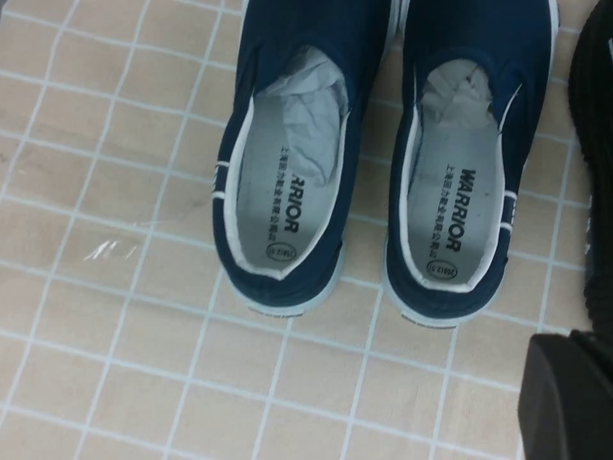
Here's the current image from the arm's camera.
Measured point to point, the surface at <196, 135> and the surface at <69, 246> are 107 millimeters apart.
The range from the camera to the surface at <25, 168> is 390 millimeters.
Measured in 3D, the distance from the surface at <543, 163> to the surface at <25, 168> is 336 millimeters.
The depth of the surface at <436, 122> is 346 millimeters.
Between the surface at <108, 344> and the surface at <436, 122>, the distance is 240 millimeters.
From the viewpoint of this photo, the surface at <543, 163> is 365 millimeters away.
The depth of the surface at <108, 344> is 359 millimeters.
